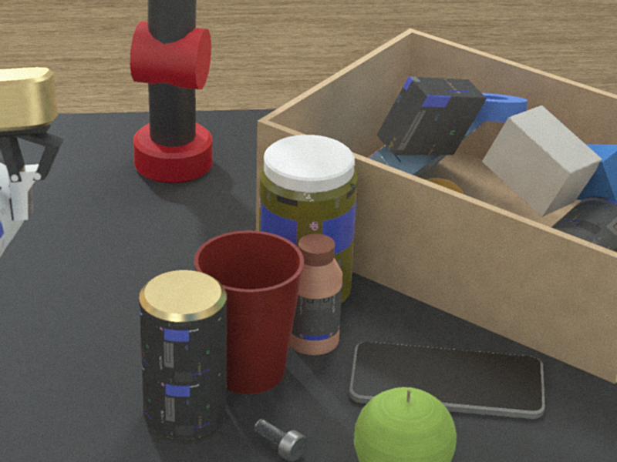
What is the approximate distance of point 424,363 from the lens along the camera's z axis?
1245 millimetres

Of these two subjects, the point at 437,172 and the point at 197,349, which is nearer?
the point at 197,349

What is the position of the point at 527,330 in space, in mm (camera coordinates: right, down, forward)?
(188, 86, 1276)

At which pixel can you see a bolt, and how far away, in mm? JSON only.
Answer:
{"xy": [284, 440], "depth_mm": 1138}

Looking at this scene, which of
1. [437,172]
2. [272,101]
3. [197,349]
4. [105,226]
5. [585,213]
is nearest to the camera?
[197,349]

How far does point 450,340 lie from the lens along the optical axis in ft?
4.221

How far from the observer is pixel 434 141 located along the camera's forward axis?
137.4 cm

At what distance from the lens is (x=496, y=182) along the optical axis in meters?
1.510

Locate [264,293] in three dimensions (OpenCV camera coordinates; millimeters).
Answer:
(-34, 49, 1149)

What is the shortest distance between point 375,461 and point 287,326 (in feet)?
0.492

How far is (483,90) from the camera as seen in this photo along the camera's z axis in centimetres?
151.1

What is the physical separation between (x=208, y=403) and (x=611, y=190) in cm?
42.4

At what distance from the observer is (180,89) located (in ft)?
4.772

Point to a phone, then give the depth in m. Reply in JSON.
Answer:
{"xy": [452, 378], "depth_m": 1.229}

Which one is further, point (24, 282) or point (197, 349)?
point (24, 282)

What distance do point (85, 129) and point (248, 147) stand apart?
177mm

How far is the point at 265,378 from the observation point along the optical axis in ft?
3.970

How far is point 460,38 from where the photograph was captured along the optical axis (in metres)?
3.242

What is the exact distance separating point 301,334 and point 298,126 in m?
0.244
